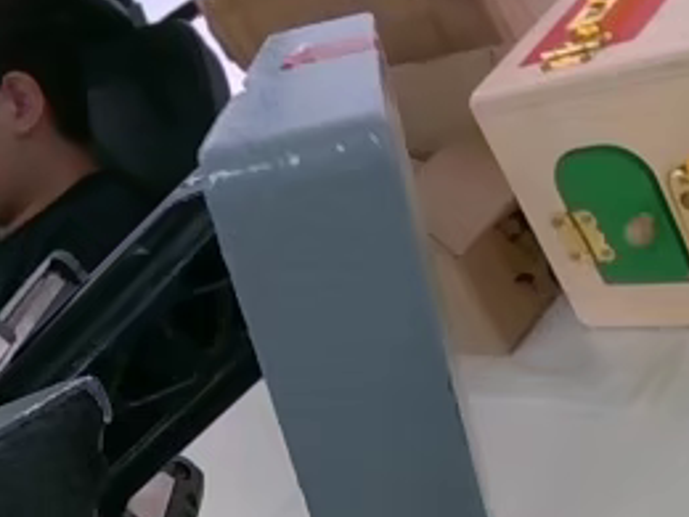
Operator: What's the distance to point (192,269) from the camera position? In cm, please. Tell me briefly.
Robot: 14.3 centimetres from the camera.
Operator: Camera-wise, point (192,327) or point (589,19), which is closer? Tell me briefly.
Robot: point (192,327)
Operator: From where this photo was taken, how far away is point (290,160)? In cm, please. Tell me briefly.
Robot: I'd say 8.9 centimetres.
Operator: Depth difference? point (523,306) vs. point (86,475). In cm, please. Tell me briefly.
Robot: by 38.3 centimetres
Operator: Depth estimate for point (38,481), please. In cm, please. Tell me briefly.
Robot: I'd say 8.7 centimetres.
